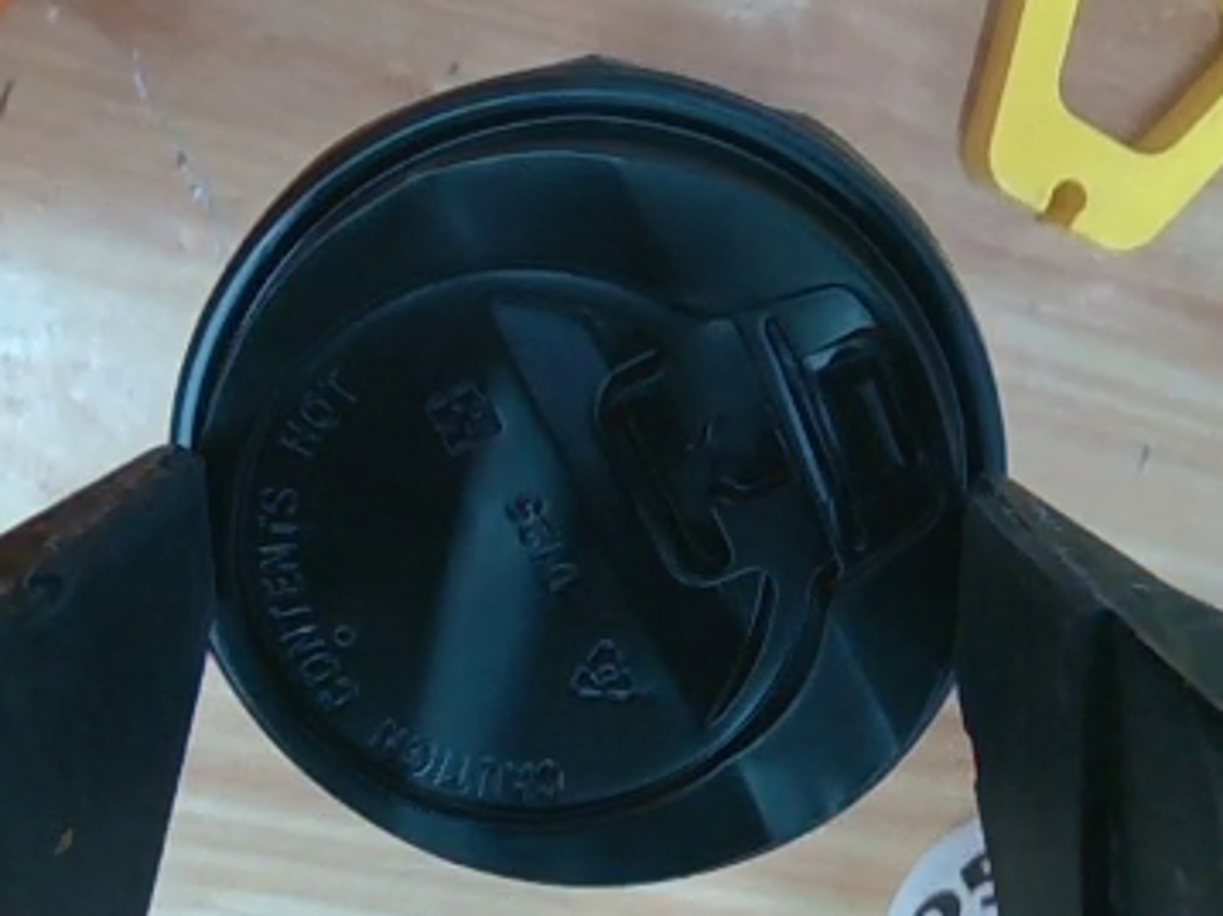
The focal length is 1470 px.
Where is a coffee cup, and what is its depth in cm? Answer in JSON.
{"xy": [579, 487], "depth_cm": 14.4}
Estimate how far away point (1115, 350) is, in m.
0.286
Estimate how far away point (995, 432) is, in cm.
14.5
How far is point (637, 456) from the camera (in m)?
0.143
